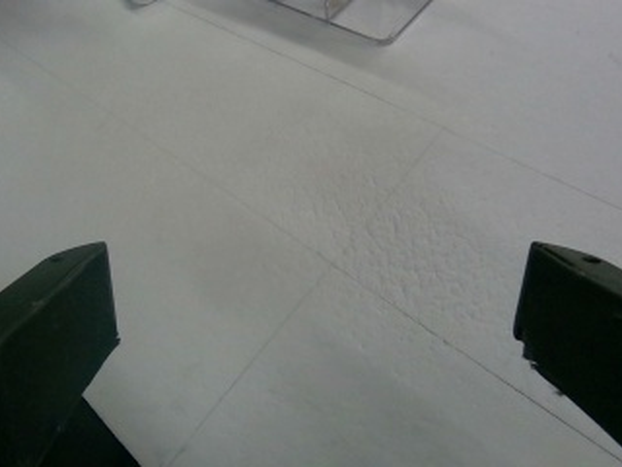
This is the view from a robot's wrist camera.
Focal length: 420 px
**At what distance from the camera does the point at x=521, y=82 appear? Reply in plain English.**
The range from the camera to the point at x=521, y=82 is 22.8 centimetres.

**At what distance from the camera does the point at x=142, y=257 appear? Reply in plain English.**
The range from the camera to the point at x=142, y=257 is 19.8 centimetres.

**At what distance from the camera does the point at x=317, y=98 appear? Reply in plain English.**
The range from the camera to the point at x=317, y=98 is 23.5 centimetres.

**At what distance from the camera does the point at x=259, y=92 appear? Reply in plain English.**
The range from the camera to the point at x=259, y=92 is 24.0 centimetres.

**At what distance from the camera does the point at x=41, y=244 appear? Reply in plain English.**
The range from the camera to the point at x=41, y=244 is 20.6 centimetres.

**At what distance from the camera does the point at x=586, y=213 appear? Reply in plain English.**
The range from the camera to the point at x=586, y=213 is 19.1 centimetres.

